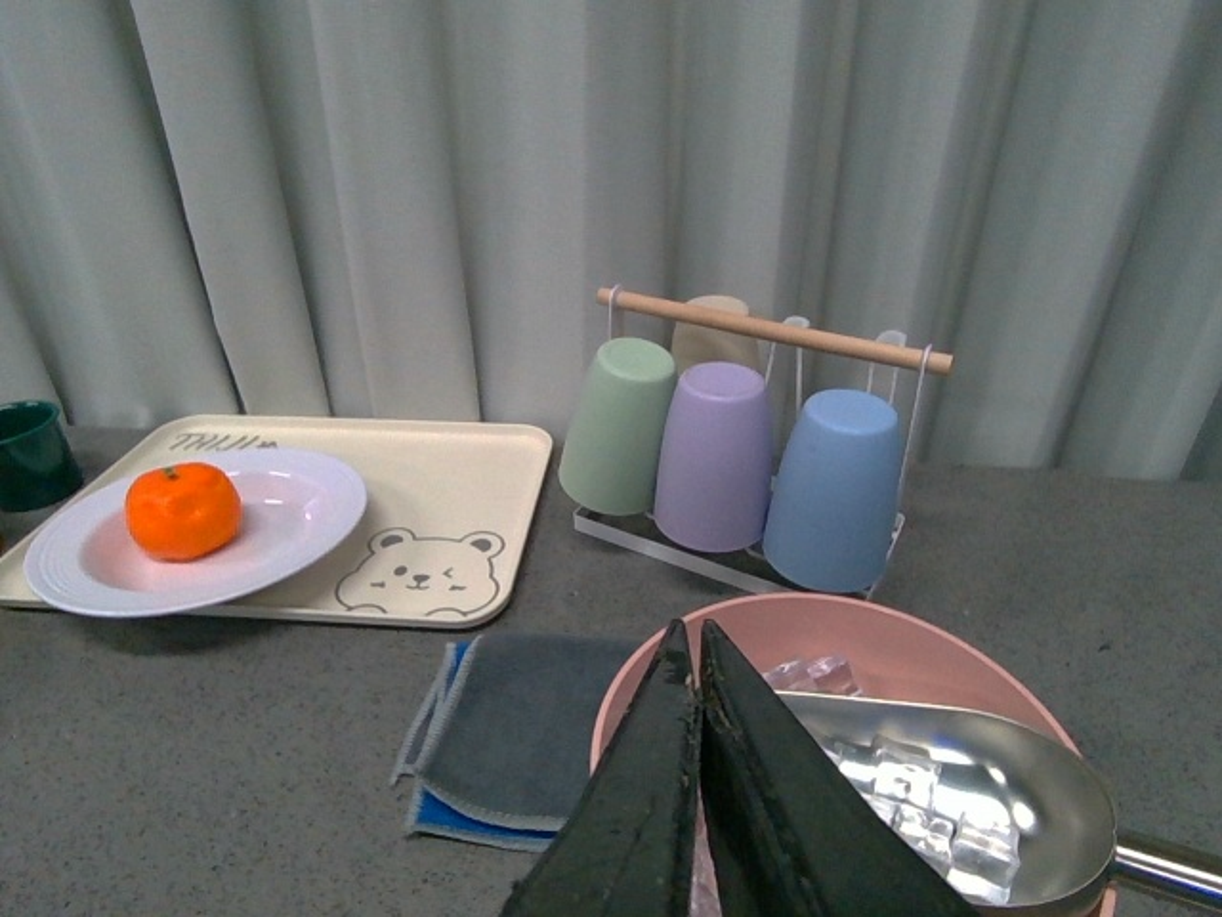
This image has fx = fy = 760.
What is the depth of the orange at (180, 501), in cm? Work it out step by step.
Real size: about 7.0 cm
Edge pixels: (174, 465), (192, 558)
Apparent size = sqrt((192 - 174)^2 + (558 - 465)^2) = 95 px
Distance = focal length * real size / apparent size = 760 * 7.0 / 95 = 56.0 cm
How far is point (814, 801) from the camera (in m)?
0.07
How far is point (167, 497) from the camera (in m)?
0.53
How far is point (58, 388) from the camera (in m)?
0.77
